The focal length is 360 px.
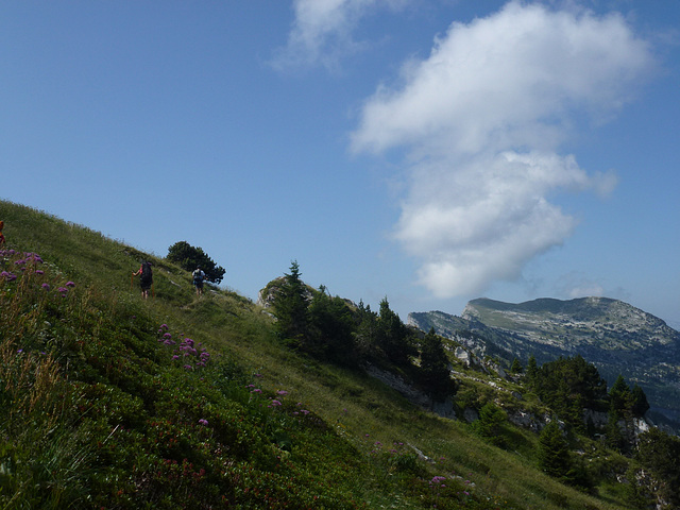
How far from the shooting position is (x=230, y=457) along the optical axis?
20.5 ft

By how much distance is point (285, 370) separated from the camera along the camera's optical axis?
75.4 feet

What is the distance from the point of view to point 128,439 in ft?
16.4

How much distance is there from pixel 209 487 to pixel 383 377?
1499 inches

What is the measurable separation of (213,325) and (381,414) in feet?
44.1

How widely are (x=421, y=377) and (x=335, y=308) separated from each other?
57.3 feet

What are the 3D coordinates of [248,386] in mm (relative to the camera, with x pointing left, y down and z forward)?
(2671, 3813, 10602)

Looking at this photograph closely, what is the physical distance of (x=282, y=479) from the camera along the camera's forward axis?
21.0 ft

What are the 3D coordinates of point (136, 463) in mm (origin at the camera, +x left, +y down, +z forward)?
(2566, 2633, 4602)

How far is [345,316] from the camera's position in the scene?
1480 inches

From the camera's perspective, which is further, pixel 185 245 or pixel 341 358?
pixel 185 245

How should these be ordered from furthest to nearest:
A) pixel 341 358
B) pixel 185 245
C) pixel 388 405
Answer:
pixel 185 245, pixel 341 358, pixel 388 405

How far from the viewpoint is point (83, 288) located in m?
12.8

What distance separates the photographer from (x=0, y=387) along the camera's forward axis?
4.59 m

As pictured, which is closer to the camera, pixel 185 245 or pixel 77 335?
pixel 77 335

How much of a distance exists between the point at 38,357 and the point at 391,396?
30.4 metres

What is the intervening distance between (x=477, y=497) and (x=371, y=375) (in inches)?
1036

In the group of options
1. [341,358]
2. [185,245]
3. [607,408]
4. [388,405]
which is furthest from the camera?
[607,408]

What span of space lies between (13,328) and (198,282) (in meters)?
22.5

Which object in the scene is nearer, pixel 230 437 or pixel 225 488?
pixel 225 488

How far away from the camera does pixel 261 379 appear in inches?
627

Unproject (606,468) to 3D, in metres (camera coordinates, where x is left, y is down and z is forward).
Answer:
(-35.43, 28.36, 48.56)

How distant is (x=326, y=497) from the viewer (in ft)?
21.5
